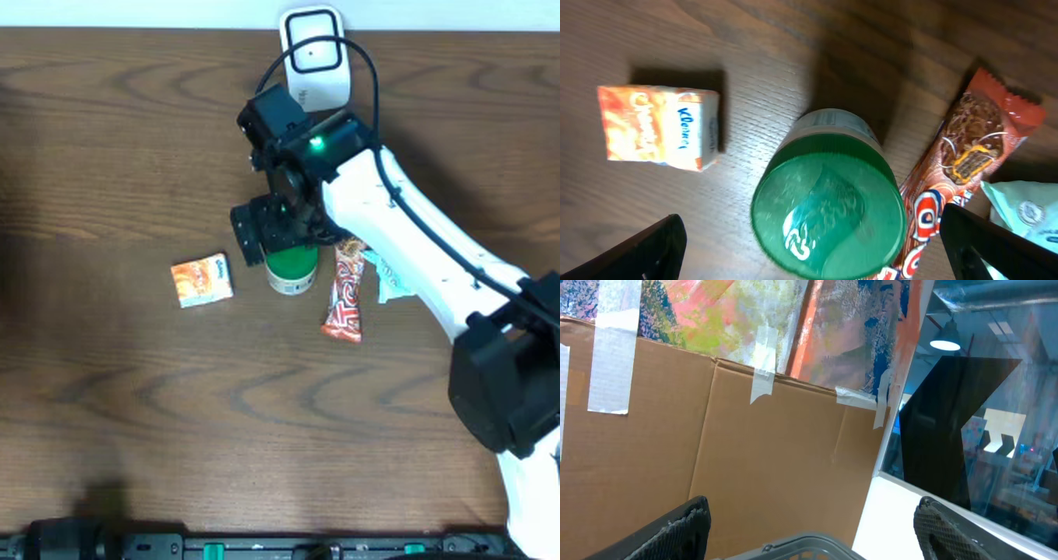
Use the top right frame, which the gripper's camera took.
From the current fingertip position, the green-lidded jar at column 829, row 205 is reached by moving 0.9 cm right, 0.4 cm up and 1.0 cm forward.
